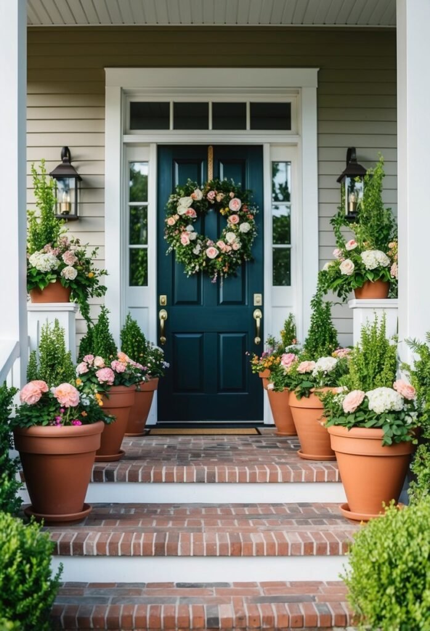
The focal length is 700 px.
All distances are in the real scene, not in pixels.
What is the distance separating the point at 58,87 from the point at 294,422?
312cm

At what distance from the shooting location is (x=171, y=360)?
547 centimetres

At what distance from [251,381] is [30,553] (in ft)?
10.8

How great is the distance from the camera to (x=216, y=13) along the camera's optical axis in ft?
17.0

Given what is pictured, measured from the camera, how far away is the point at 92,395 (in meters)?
3.54

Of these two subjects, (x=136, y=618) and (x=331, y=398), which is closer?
(x=136, y=618)

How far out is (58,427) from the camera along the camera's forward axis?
322 cm

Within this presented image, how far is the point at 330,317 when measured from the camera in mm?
4992

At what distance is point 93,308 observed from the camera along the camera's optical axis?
533 cm

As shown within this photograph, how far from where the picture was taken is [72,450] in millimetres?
3219

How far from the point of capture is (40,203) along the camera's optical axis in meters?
4.78

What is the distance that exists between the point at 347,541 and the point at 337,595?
0.72 feet

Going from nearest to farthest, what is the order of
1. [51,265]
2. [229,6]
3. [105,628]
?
[105,628] < [51,265] < [229,6]

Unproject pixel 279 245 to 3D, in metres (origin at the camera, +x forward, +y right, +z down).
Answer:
(5.51, 0.51, -0.55)

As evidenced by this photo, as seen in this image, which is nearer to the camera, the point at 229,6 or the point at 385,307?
the point at 385,307

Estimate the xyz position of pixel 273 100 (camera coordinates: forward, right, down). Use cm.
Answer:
(549, 46, -170)

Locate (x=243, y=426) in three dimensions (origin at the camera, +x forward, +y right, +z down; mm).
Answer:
(5344, 215, 855)

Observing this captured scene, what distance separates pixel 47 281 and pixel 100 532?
1725 mm

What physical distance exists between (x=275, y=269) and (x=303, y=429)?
1790mm

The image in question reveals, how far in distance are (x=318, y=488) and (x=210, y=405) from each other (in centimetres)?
189

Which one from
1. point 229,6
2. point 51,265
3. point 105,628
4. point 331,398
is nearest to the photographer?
point 105,628

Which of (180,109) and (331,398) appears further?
(180,109)

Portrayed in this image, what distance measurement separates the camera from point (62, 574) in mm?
3041
